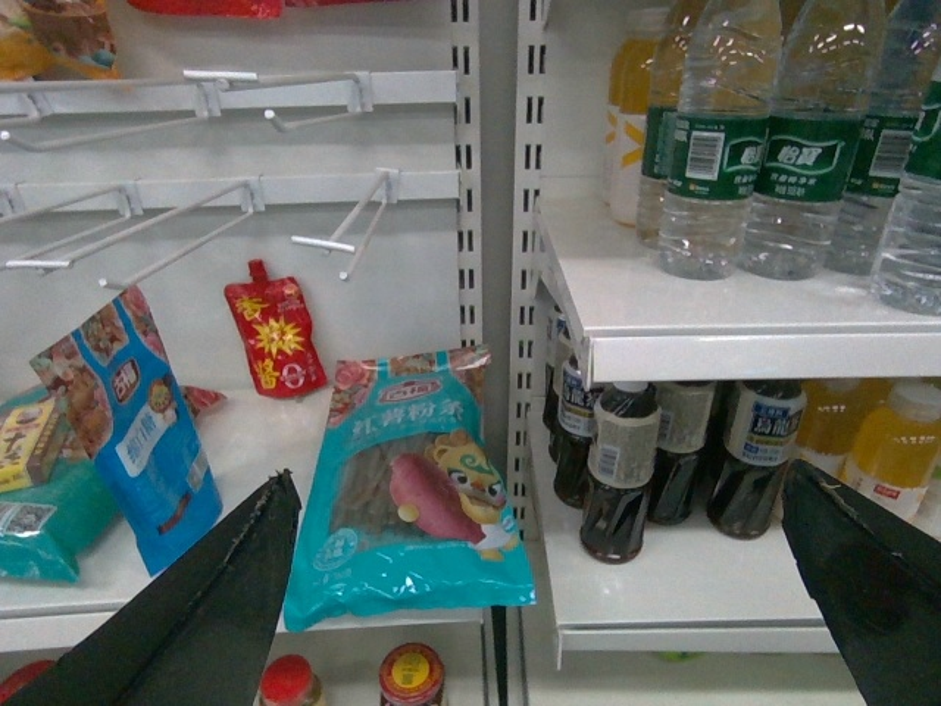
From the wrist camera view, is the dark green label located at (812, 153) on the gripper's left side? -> no
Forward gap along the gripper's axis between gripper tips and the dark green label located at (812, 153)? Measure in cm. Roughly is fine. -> about 35 cm
